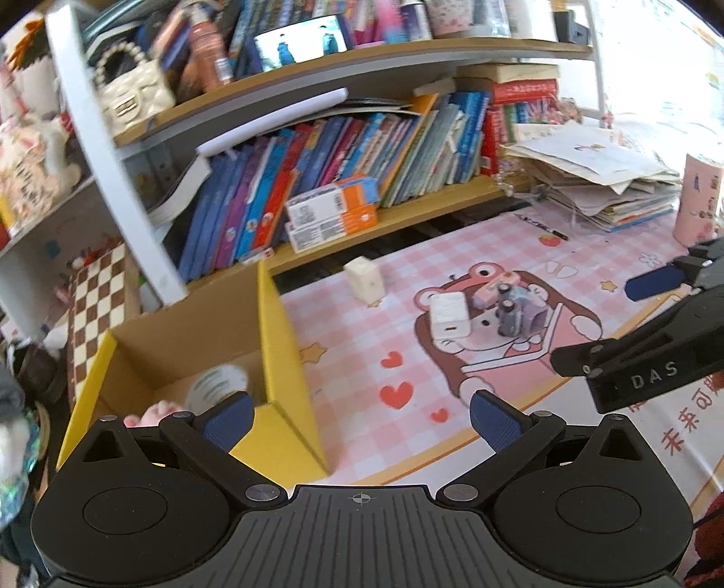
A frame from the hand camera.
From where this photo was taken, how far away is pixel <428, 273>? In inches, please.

Roughly 19.0 in from the viewpoint.

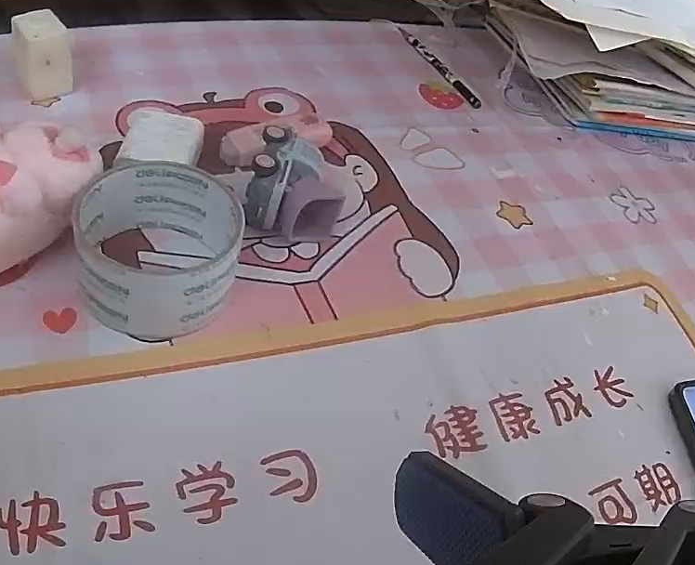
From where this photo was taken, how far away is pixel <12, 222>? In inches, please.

Roughly 11.4 in from the viewpoint.

